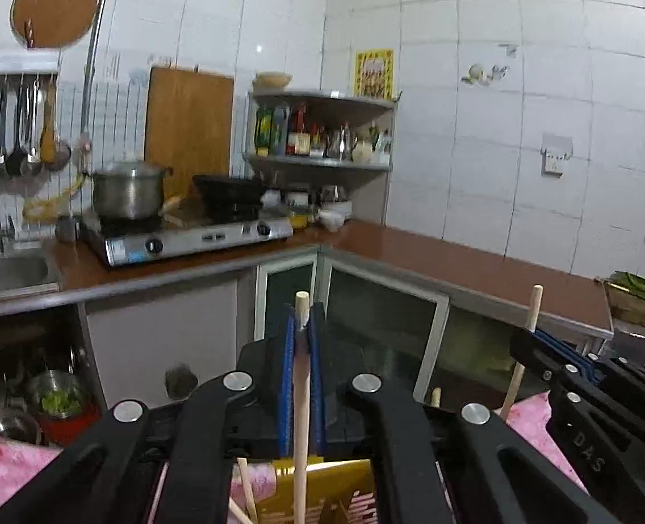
How much farther from the viewer is the surface at (454,58) than the surface at (39,45) in cm? Roughly is fine. Return JSON.
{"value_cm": 63}
How much farther from the viewer is the surface at (522,231) than the surface at (459,342) in cm? Roughly is fine. Return JSON.
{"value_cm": 27}
How much farther from the viewer is the surface at (330,135) than the surface at (236,247) in cm? Roughly is fine. Return JSON.
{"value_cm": 46}
How far is the surface at (547,119) from me, looking through this camera in cm? Roughly is fine. Return JSON.
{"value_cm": 119}
Straight-line distance, the surface at (547,119) to the surface at (522,231) in cm? Roughly is fine. Return JSON.
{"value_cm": 51}
What's the straight distance from the surface at (236,247) over to the surface at (454,58) in cm? Roughly is fine. Return JSON.
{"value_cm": 132}
